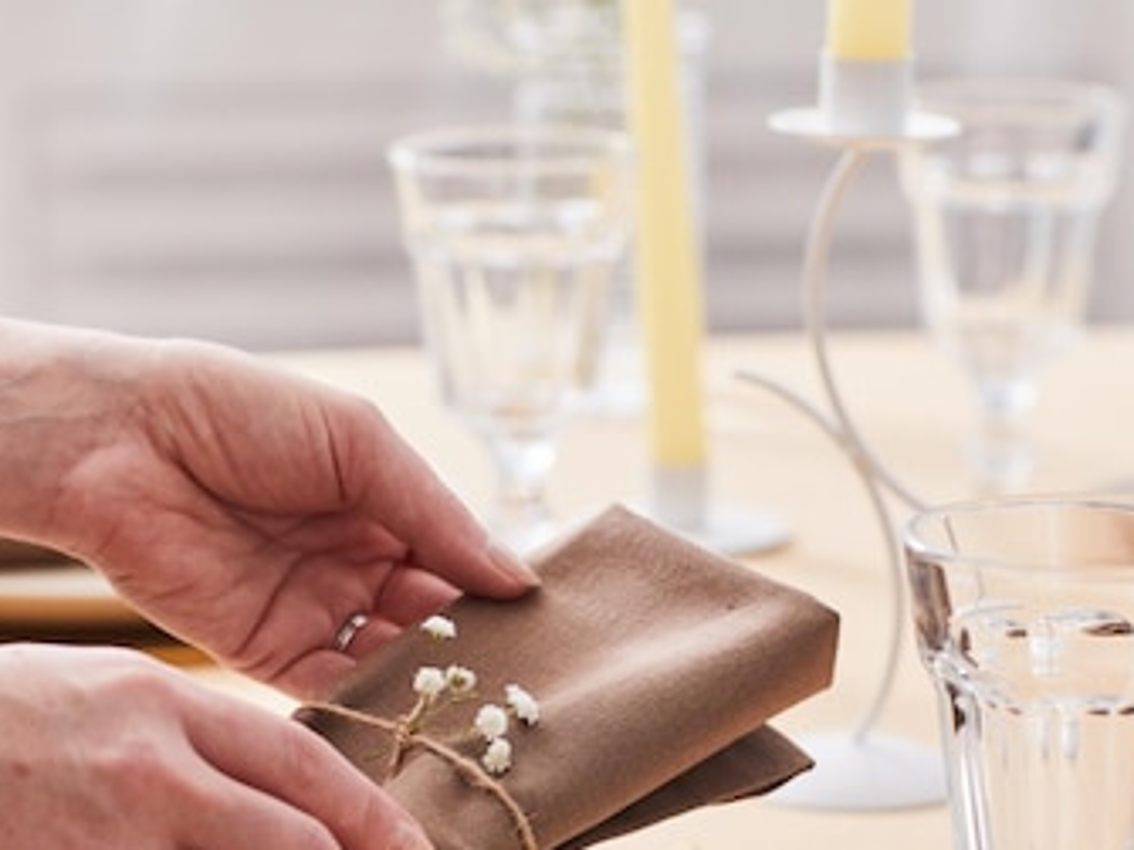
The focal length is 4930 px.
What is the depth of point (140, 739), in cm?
112.1
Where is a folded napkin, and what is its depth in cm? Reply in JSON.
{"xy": [597, 733], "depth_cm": 120.9}
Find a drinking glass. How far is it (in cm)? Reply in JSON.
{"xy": [1081, 817], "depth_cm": 111.8}
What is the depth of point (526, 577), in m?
1.29
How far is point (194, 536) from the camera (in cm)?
139.4
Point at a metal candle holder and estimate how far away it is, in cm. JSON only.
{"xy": [861, 133], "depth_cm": 145.7}
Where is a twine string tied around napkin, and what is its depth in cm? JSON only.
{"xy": [451, 760], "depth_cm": 120.6}
